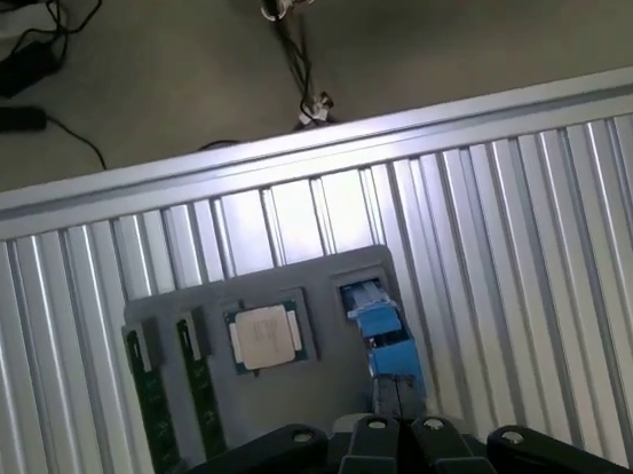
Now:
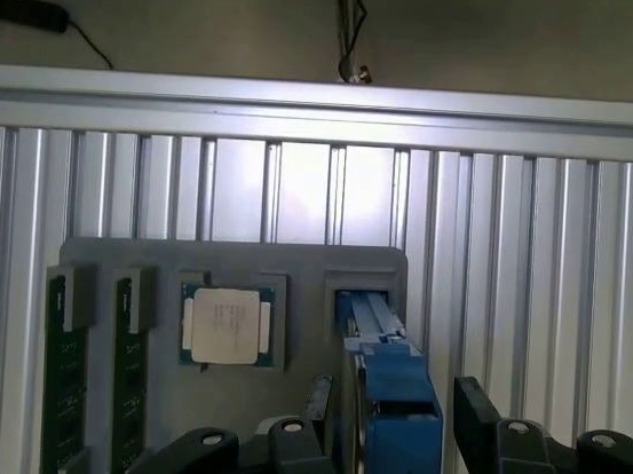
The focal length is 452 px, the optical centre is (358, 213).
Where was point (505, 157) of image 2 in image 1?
[444, 153]
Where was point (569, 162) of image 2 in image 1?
[495, 143]
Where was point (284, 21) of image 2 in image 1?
[241, 66]
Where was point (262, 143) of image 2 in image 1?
[256, 191]
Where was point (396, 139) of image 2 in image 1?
[357, 161]
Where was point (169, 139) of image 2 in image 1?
[184, 206]
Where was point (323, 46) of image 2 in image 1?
[282, 79]
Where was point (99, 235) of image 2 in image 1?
[149, 294]
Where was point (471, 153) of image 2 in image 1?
[417, 157]
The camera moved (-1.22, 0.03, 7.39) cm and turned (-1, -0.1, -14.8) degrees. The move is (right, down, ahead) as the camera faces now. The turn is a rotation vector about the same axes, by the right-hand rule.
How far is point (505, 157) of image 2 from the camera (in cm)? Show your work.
Same point in image 1: (444, 153)
Lens distortion: small
With the camera's turn undone = (444, 153) rotated by (1, 0.1, 14.8) degrees = (459, 169)
Parallax in x = 459 - 505 = -46 px
Pixels from centre = 459 - 358 = 101 px
Depth = (focal length * move right - pixels from centre * move ahead) / parallax = (452 * (-1.22) - 101 * 7.39) / (-46) = (-551.44 - 746.39) / (-46) = -1297.83 / (-46) = 28.2 cm
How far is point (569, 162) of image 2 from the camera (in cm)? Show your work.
Same point in image 1: (495, 143)
Lens distortion: small
With the camera's turn undone = (495, 143) rotated by (1, 0.1, 14.8) degrees = (511, 173)
Parallax in x = 511 - 569 = -58 px
Pixels from centre = 511 - 358 = 153 px
Depth = (focal length * move right - pixels from centre * move ahead) / parallax = (452 * (-1.22) - 153 * 7.39) / (-58) = (-551.44 - 1130.67) / (-58) = -1682.11 / (-58) = 29.0 cm
